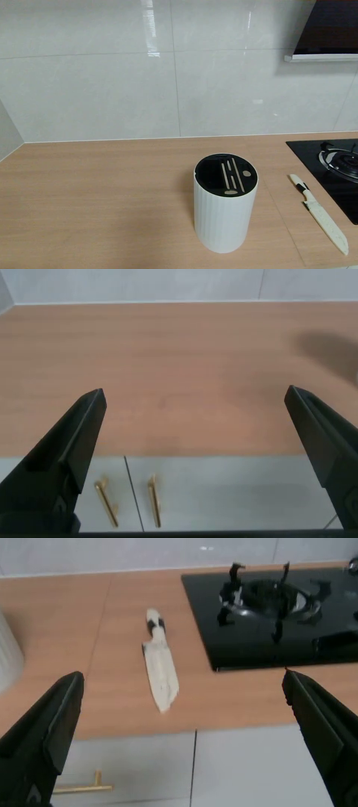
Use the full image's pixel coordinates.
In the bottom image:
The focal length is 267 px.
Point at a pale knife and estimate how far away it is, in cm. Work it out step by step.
Pixel: (159, 664)
Edge pixels: (145, 663), (172, 657)
Span in pixels = sqrt((172 - 145)**2 + (663 - 657)**2) = 28 px
Actual span ~ 4.4 cm
Distance from the camera = focal length * actual span / span in pixels = 267 * 4.4 / 28 = 42.0 cm
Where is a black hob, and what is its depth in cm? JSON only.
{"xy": [297, 628], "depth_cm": 51.3}
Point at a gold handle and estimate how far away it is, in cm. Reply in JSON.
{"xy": [76, 789], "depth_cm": 43.6}
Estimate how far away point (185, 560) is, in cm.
73.1
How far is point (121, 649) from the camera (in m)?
0.478
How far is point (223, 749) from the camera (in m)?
0.413
